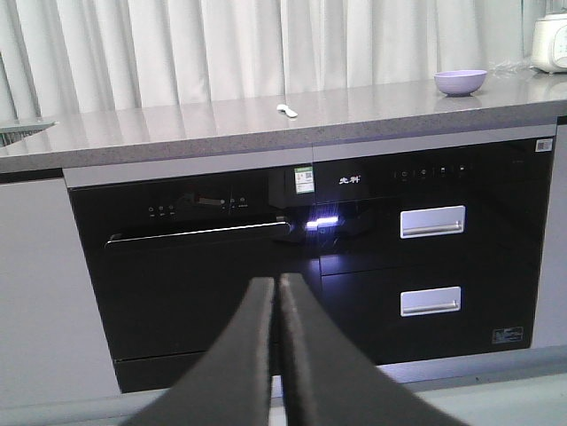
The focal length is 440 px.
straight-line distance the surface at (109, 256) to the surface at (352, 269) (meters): 0.622
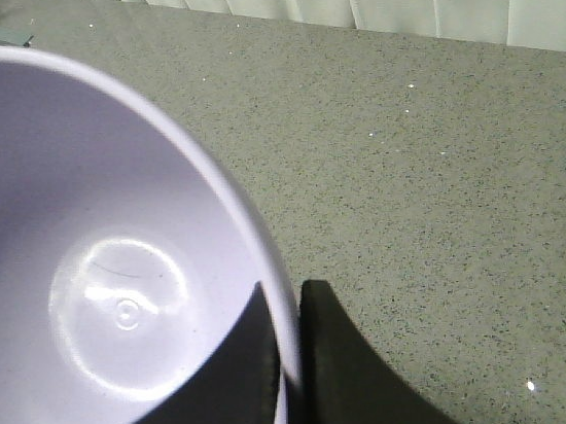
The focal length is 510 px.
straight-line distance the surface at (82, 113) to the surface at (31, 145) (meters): 0.022
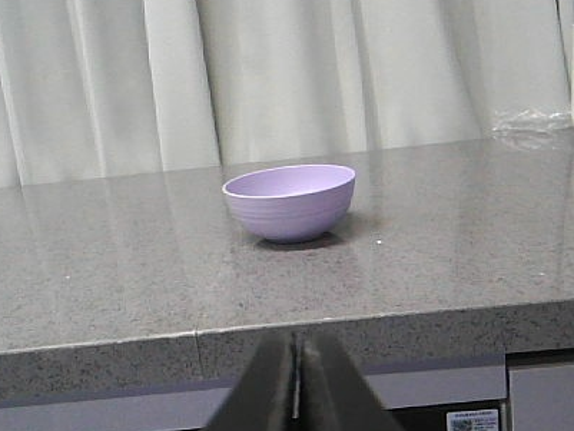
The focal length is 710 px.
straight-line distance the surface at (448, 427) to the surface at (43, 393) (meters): 0.311
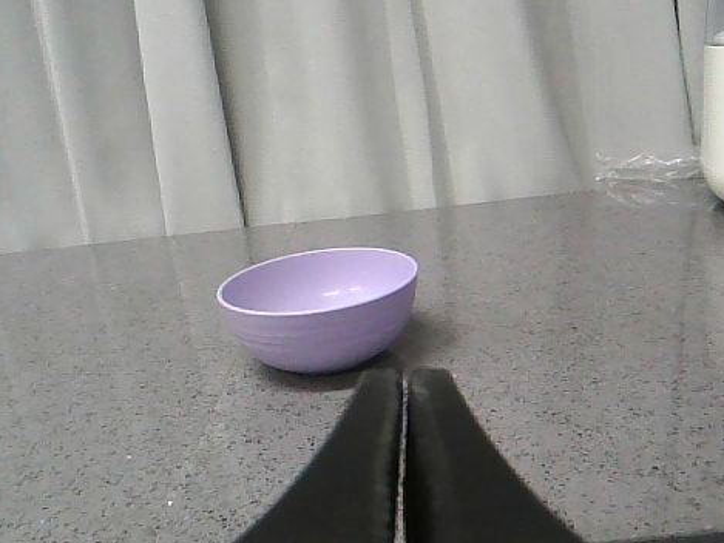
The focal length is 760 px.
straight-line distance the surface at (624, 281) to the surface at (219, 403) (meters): 0.329
